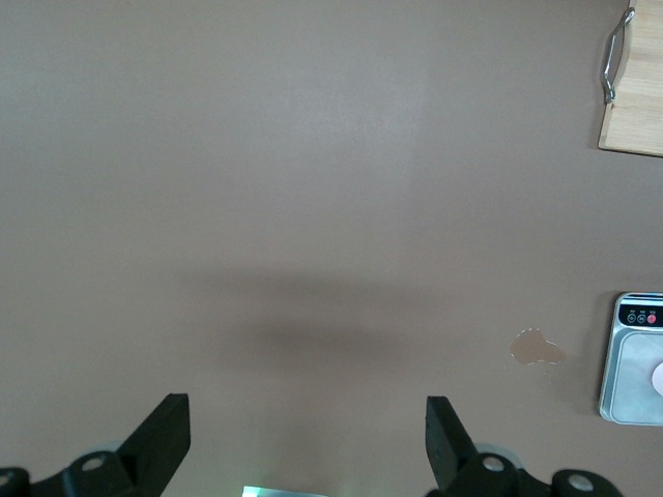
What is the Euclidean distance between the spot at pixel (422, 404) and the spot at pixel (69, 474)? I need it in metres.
Roughly 0.592 m in a straight line.
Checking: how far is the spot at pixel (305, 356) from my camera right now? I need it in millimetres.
614 mm or so.
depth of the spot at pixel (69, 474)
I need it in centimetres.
It's roughly 10.0 cm from the lens.
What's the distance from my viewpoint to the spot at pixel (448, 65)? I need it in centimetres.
53.8 cm from the camera.
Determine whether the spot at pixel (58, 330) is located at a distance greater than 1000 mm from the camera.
Nope
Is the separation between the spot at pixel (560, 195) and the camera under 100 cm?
Yep
